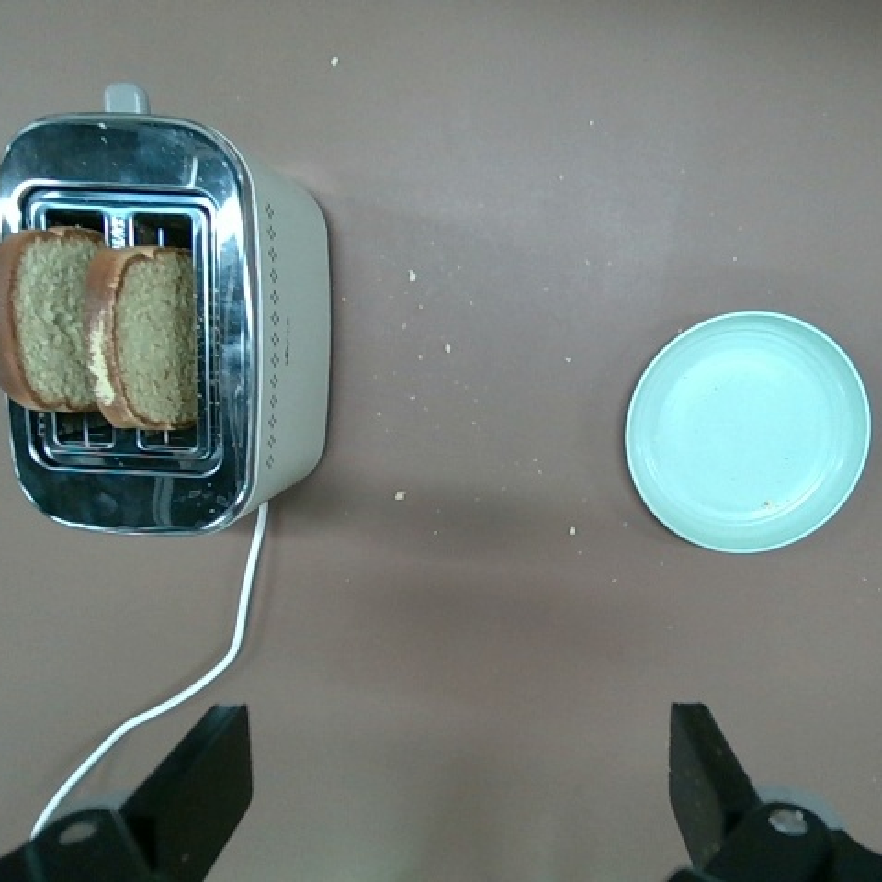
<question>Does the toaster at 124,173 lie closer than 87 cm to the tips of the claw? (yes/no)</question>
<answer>Yes.</answer>
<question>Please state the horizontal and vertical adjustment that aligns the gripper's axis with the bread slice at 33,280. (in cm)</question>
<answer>Left 24.8 cm, up 13.4 cm.</answer>
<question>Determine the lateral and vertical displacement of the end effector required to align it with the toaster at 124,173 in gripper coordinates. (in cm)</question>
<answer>Left 20.8 cm, up 19.7 cm.</answer>
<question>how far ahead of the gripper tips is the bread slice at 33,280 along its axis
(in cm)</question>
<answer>23.2 cm.</answer>
